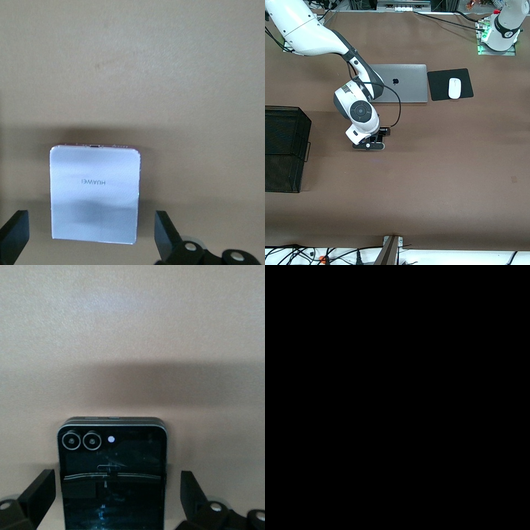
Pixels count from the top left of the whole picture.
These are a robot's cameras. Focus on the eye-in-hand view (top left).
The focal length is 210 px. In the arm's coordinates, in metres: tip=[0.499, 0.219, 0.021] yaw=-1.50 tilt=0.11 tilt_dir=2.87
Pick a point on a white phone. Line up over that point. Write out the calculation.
White phone: at (93, 193)
Where the gripper would land: (93, 206)
Gap right in the picture ≈ 0.001 m
Gap up in the picture ≈ 0.011 m
Picture right, in the arm's axes = (cos(yaw), sin(yaw)) = (cos(-1.50), sin(-1.50)) = (0.071, -0.997)
Picture up, in the arm's axes = (-sin(yaw), cos(yaw)) = (0.997, 0.071)
Move = gap right · picture right + gap up · picture up = 0.001 · (0.071, -0.997) + 0.011 · (0.997, 0.071) = (0.011, 0.000) m
Goal = tip + move = (0.499, 0.219) + (0.011, 0.000) = (0.510, 0.219) m
Distance to move = √(0.011² + 0.000²) = 0.011 m
Lined up before moving (within 0.02 m)? 0.011 < 0.02, so yes
